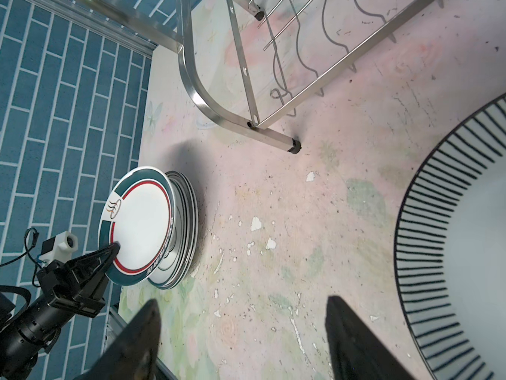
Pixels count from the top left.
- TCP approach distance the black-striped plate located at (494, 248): 5.8 centimetres
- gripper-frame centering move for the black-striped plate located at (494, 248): right by 16.1 centimetres, down by 2.7 centimetres
